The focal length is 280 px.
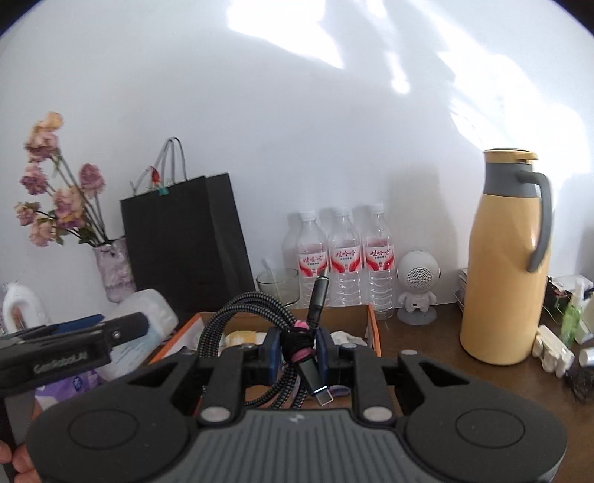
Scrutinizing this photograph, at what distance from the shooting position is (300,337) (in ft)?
0.43

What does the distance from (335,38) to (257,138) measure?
0.869ft

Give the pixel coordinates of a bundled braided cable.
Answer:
[260,323]

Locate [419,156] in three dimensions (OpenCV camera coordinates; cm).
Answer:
(22.7, -20.9, 45.2)

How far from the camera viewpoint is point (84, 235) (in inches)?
20.26

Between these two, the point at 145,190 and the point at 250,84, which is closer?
the point at 250,84

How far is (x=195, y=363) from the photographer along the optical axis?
0.269 ft

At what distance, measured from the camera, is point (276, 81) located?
0.45m

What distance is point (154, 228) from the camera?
0.49m

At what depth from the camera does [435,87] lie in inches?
15.58

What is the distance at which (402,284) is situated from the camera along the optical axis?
486mm

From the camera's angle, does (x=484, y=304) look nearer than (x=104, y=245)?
Yes

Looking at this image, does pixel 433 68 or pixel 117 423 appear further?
pixel 433 68

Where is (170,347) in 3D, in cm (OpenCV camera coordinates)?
(-20.7, 13.0, 40.4)

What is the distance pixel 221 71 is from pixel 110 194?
0.43 metres

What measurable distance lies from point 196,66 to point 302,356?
62.9 cm

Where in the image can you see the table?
(426, 346)

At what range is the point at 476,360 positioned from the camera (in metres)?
0.35

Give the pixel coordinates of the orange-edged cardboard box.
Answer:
[372, 327]

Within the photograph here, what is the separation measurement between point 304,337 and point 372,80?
19.66 inches
